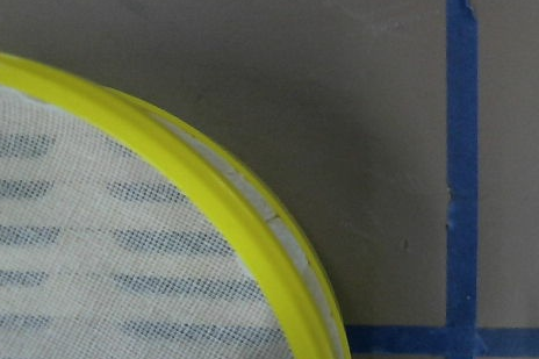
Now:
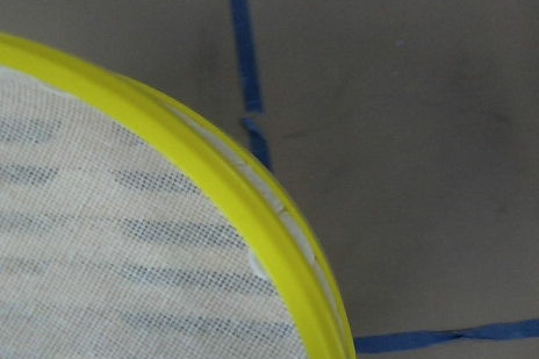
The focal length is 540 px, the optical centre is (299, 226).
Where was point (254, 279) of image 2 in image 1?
moved
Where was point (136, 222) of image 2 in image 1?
moved
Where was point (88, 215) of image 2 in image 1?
moved
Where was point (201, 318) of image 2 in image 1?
moved
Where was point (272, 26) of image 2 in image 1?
out of view
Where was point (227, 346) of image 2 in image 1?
moved
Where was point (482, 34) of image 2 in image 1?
out of view
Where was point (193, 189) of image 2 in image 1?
moved
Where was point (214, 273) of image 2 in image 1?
moved
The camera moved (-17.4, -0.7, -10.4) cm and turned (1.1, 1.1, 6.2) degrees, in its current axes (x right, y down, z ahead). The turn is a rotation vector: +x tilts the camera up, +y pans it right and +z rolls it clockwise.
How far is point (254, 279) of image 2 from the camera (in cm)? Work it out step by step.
In image 1: it moved, so can't triangulate
Depth by eye ~ 15.2 cm
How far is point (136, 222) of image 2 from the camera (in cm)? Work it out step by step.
In image 1: it moved, so can't triangulate
Depth by eye ~ 15.4 cm
